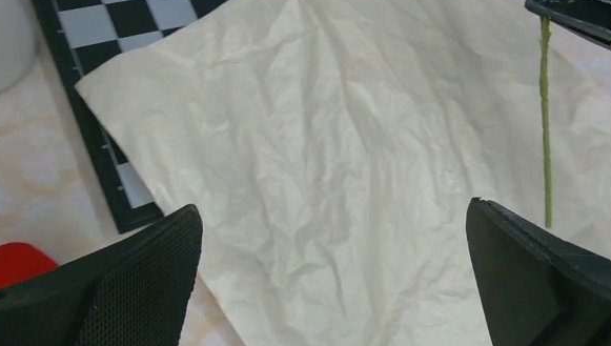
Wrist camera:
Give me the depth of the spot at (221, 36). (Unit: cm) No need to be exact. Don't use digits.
thirty-nine centimetres
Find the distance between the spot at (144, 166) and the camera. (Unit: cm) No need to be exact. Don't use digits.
thirty-five centimetres
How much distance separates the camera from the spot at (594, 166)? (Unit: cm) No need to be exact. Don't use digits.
fifty-four centimetres
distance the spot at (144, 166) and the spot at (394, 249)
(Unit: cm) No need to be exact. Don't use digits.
twenty-two centimetres
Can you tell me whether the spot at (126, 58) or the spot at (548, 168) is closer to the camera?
the spot at (126, 58)
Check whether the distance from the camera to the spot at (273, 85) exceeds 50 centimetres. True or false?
false
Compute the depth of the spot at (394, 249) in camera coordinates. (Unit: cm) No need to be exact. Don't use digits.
forty-one centimetres
